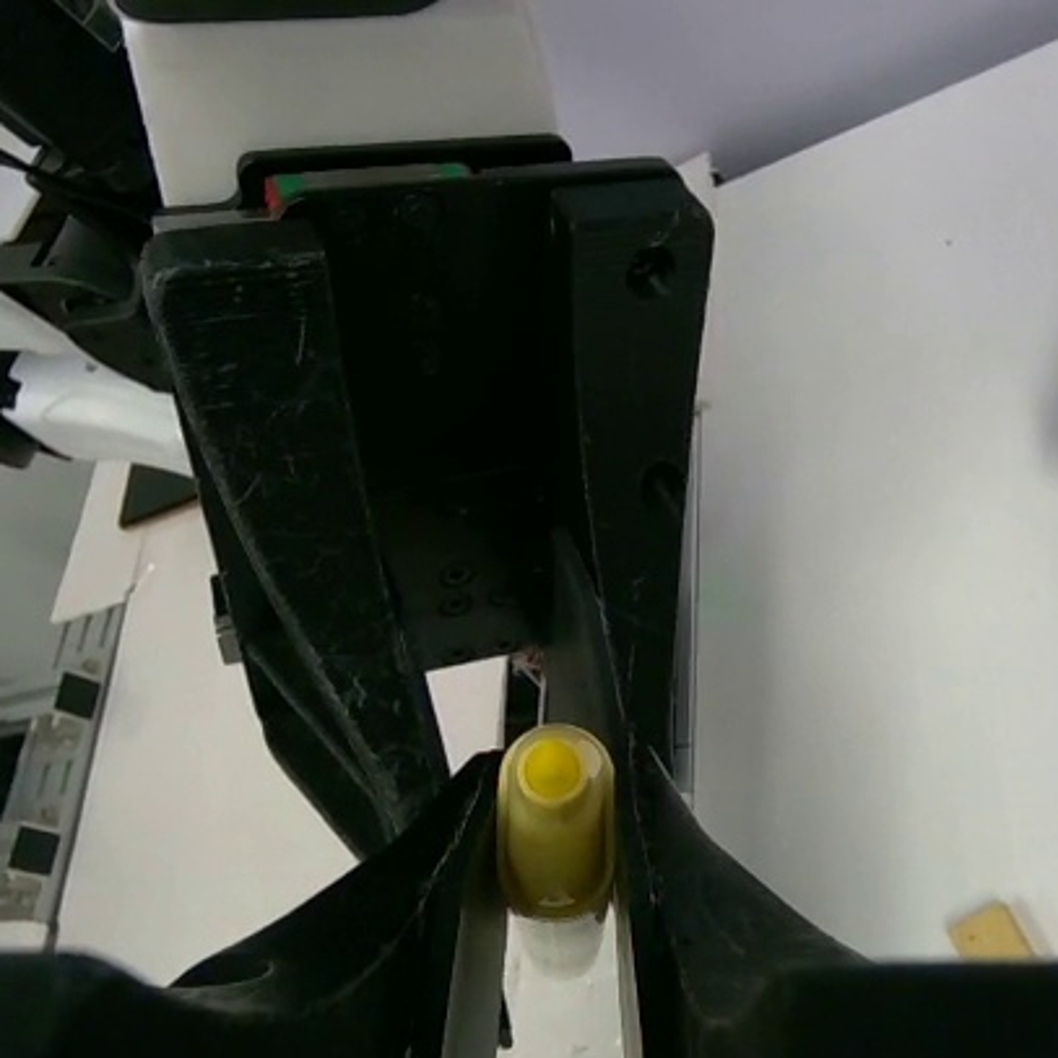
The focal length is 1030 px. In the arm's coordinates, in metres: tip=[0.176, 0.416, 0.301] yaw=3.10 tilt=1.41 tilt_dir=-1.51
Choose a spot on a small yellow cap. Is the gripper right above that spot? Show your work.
Small yellow cap: pixel (552, 768)
Going straight down, the gripper lands at: (990, 1016)
Offset right in the picture ≈ 0.016 m (as if seen from straight overhead; perspective puts the point's pixel left of the landing spot)
Offset up in the picture ≈ -0.012 m (as if seen from straight overhead; perspective puts the point's pixel above the landing spot)
Picture right, in the arm's axes = (cos(yaw), sin(yaw)) = (cos(3.10), sin(3.10)) = (-0.999, 0.042)
Picture up, in the arm's axes = (-sin(yaw), cos(yaw)) = (-0.042, -0.999)
Move = offset right × picture right + offset up × picture up = 0.016 × (-0.999, 0.042) + (-0.012) × (-0.042, -0.999) = (-0.015, 0.013) m
Goal = tip + move = (0.176, 0.416) + (-0.015, 0.013) = (0.161, 0.429) m
Length of the move = √((-0.015)² + 0.013²) = 0.01985 m
Lined up (within 0.02 m)? 0.01985 < 0.02, so yes
